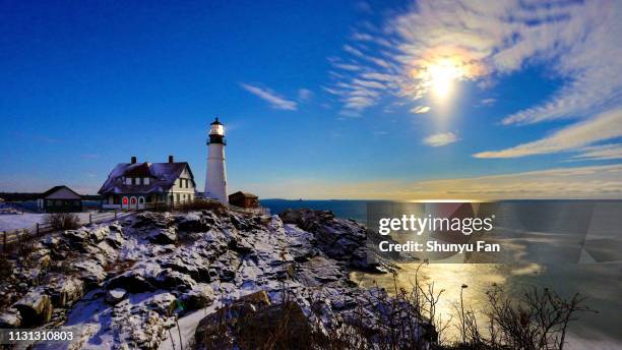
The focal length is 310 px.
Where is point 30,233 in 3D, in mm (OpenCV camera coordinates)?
(-16662, 3478, 18344)

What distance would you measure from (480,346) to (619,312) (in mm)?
27225

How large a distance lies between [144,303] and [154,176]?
995 inches

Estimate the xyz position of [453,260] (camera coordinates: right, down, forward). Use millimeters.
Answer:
(17617, 10595, 38031)

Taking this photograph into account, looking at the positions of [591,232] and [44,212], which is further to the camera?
[591,232]

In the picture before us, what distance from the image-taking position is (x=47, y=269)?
15.5 meters

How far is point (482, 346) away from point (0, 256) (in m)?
20.1

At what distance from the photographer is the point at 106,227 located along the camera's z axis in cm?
2084

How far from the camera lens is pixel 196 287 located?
57.5 ft

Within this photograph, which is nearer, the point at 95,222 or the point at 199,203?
the point at 95,222

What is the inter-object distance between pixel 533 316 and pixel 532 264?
2179 cm

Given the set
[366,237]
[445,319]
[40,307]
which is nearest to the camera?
[40,307]

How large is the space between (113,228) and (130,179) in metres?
16.7

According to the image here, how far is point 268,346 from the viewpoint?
4.98 metres

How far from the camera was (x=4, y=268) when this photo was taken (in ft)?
46.2

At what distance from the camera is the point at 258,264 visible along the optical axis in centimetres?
2353

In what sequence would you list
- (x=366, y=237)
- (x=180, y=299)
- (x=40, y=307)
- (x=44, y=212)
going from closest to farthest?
(x=40, y=307) → (x=180, y=299) → (x=44, y=212) → (x=366, y=237)

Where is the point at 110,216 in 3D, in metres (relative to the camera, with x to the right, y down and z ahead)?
(-16.51, 3.39, 25.36)

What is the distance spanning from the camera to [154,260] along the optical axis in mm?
18922

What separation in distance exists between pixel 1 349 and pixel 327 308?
11671 millimetres

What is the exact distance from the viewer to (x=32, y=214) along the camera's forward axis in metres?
25.2

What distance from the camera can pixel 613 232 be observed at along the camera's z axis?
231 feet
